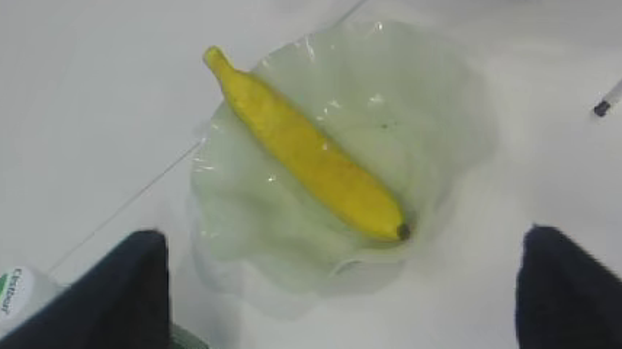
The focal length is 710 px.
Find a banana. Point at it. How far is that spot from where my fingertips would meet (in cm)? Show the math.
Where the fingertips would meet: at (342, 281), depth: about 12.0 cm
Banana: at (332, 176), depth: about 50.7 cm
Ahead = object depth - fingertip depth = 50.7 - 12.0 = 38.7 cm
Right of the fingertips: about 0.0 cm
Down from the fingertips: about 2.8 cm
Total distance = sqrt(ahead^2 + right^2 + down^2) = sqrt(38.7^2 + 0.0^2 + 2.8^2) = 38.8 cm
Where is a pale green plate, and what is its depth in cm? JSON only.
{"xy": [387, 89], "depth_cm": 56.4}
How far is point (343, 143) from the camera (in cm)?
56.2
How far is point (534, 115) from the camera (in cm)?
51.7
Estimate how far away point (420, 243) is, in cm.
48.5
